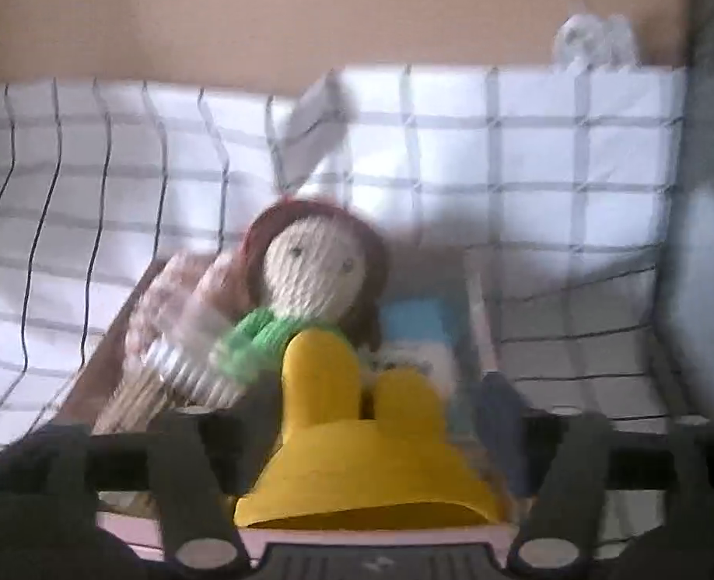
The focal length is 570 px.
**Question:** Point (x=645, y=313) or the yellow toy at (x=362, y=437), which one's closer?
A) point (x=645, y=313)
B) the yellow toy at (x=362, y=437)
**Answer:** B

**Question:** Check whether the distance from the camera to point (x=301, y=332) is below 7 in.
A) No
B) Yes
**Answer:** A

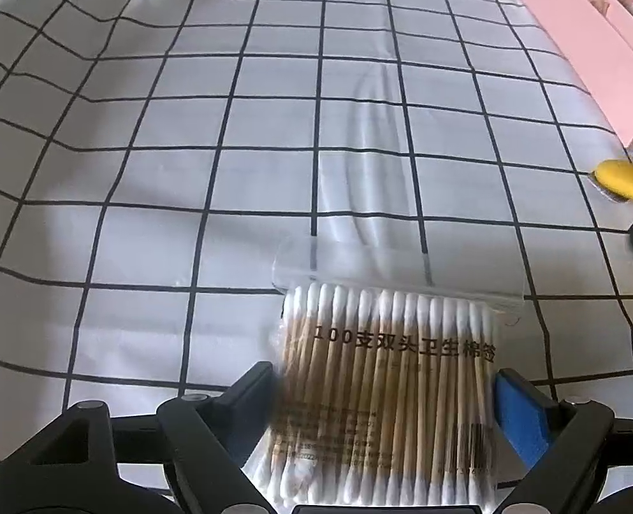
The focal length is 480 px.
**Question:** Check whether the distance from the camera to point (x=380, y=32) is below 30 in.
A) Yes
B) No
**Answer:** A

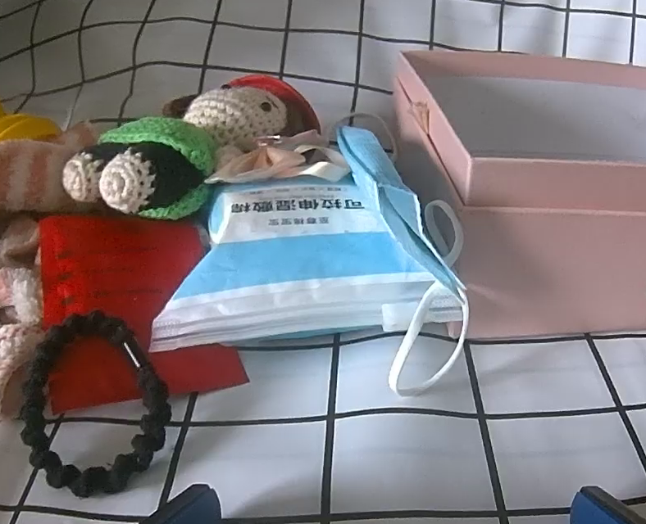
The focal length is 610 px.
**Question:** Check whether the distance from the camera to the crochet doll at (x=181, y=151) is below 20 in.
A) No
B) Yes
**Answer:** B

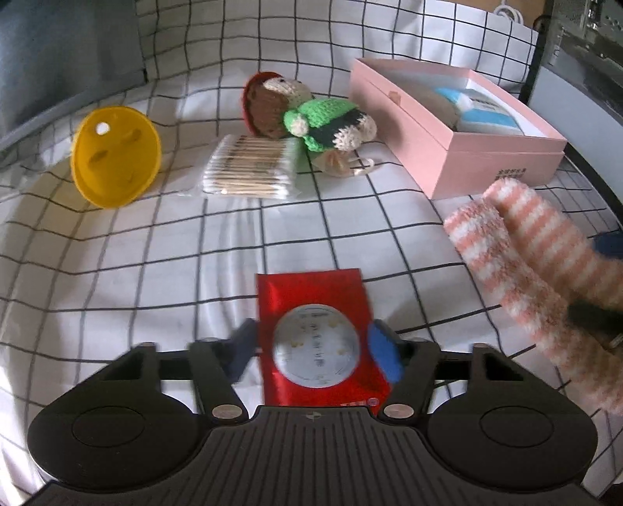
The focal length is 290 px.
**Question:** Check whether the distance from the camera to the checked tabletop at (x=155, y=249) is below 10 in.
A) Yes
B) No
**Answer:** A

